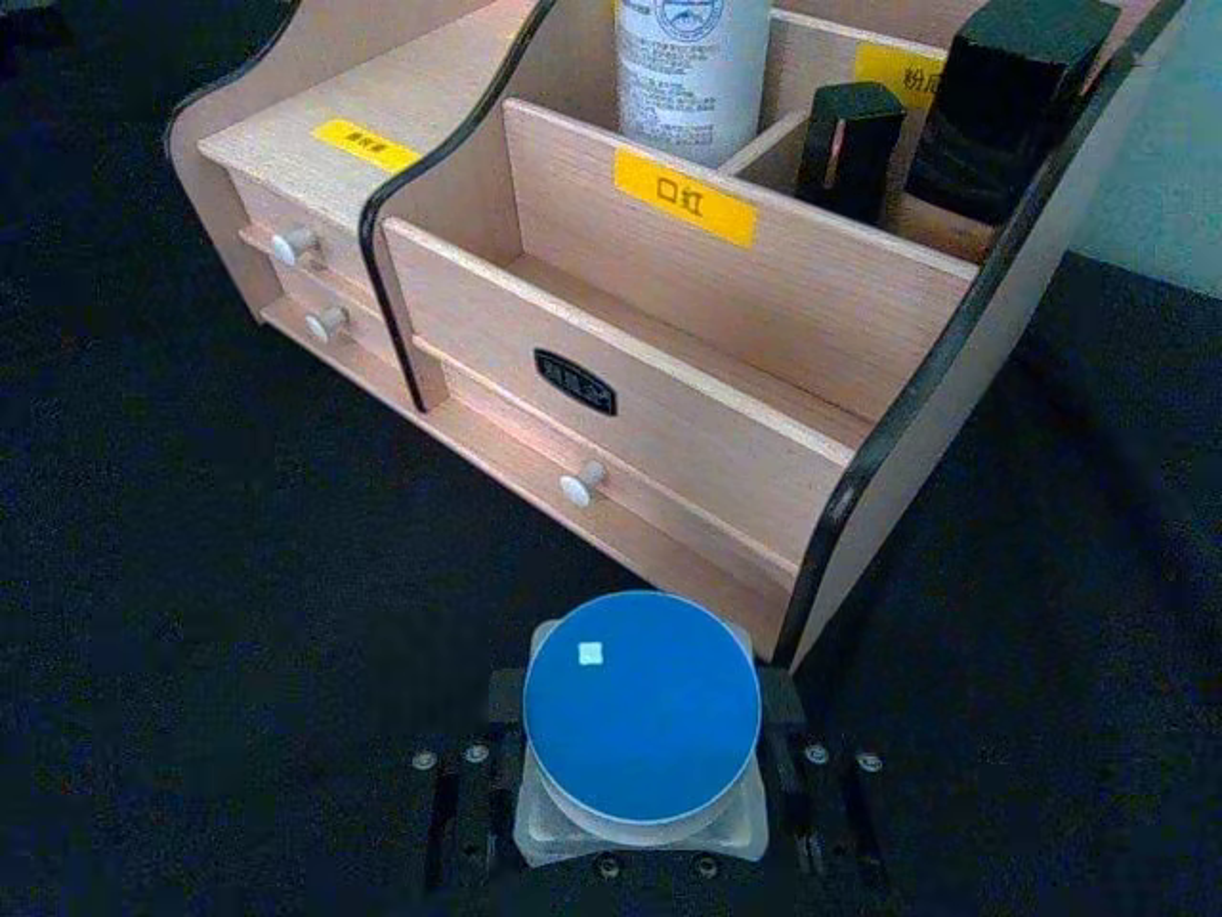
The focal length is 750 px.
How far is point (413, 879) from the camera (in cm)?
11.2
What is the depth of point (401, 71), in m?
0.312
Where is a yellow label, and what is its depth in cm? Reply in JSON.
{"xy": [686, 197], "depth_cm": 21.9}
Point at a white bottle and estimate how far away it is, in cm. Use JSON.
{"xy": [692, 65], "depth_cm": 21.1}
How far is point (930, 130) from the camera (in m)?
0.183
